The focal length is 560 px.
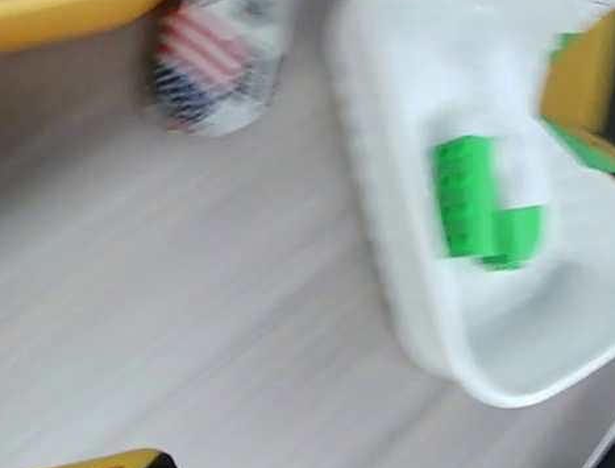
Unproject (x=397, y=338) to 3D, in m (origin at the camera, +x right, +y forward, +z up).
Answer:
(0.047, 0.290, -0.055)

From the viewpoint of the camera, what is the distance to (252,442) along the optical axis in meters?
0.251

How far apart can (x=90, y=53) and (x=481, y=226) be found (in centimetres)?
21.4

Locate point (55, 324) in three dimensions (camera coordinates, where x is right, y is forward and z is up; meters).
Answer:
(-0.113, 0.223, -0.039)

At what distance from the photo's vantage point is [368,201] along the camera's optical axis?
271mm

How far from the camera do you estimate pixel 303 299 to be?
0.891 ft

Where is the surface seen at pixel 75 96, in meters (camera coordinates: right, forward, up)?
(-0.111, 0.236, 0.063)

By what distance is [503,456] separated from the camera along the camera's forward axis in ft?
1.017

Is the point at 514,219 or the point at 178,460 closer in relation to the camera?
the point at 178,460

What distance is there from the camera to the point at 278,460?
0.837 feet

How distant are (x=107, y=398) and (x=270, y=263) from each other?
0.102 meters

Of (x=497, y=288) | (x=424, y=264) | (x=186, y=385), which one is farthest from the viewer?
(x=497, y=288)

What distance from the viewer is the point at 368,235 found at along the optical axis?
0.952ft

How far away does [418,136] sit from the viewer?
308 millimetres

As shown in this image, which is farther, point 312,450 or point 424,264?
point 312,450

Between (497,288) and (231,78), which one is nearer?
(231,78)

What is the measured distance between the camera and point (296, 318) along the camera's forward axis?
10.59 inches

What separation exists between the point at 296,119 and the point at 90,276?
0.424ft

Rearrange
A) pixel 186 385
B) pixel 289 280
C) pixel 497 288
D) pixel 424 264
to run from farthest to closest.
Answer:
pixel 497 288
pixel 289 280
pixel 186 385
pixel 424 264

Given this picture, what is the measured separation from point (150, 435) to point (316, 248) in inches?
4.86

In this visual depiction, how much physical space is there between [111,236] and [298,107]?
0.115m

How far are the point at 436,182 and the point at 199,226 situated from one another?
131 mm

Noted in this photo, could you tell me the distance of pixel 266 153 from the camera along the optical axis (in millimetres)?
272
